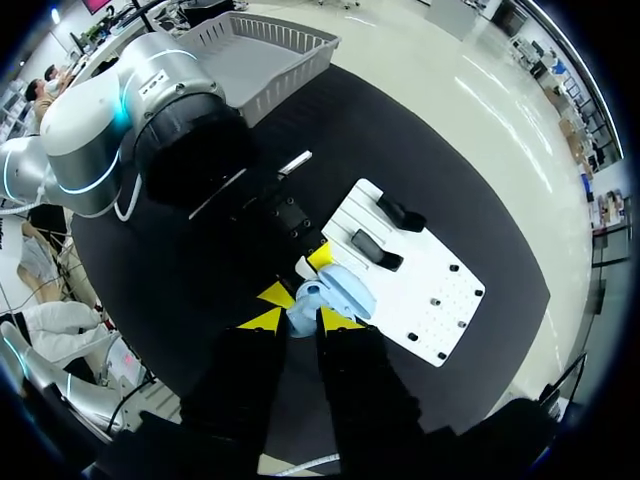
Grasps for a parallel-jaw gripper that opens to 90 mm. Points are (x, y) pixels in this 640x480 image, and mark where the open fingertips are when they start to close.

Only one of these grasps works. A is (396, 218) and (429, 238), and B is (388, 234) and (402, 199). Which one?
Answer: B

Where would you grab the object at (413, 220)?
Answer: [[387, 230], [403, 202]]

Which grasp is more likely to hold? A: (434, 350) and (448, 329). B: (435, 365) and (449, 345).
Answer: B

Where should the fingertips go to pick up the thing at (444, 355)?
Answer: [[436, 365], [447, 346]]

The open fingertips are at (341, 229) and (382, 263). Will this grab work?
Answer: No

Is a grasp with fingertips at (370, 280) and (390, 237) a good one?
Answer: Yes

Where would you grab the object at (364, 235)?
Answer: [[362, 265], [379, 238]]

